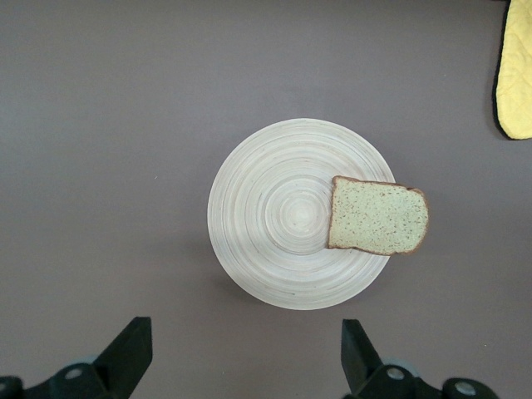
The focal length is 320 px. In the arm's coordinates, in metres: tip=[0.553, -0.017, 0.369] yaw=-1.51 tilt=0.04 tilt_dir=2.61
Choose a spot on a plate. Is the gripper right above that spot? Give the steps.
Plate: pixel (268, 212)
Spot straight below the gripper: (267, 214)
Offset right in the picture ~ 0.002 m
Offset up in the picture ~ 0.003 m
Picture right, in the arm's axes = (cos(yaw), sin(yaw)) = (cos(-1.51), sin(-1.51)) = (0.061, -0.998)
Picture up, in the arm's axes = (-sin(yaw), cos(yaw)) = (0.998, 0.061)
Move = offset right * picture right + offset up * picture up = 0.002 * (0.061, -0.998) + 0.003 * (0.998, 0.061) = (0.003, -0.002) m
Target = tip + move = (0.553, -0.017) + (0.003, -0.002) = (0.556, -0.019) m
Distance to move = sqrt(0.003**2 + (-0.002)**2) = 0.004 m
Lined up (within 0.02 m)? 0.004 < 0.02, so yes
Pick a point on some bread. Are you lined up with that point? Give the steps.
Bread: pixel (379, 218)
Spot straight below the gripper: (267, 214)
Offset right in the picture ~ 0.168 m
Offset up in the picture ~ -0.003 m
Picture right, in the arm's axes = (cos(yaw), sin(yaw)) = (cos(-1.51), sin(-1.51)) = (0.061, -0.998)
Picture up, in the arm's axes = (-sin(yaw), cos(yaw)) = (0.998, 0.061)
Move = offset right * picture right + offset up * picture up = 0.168 * (0.061, -0.998) + (-0.003) * (0.998, 0.061) = (0.007, -0.168) m
Target = tip + move = (0.553, -0.017) + (0.007, -0.168) = (0.560, -0.185) m
Distance to move = sqrt(0.007**2 + (-0.168)**2) = 0.168 m
Lined up (within 0.02 m)? 0.168 >= 0.02, so no
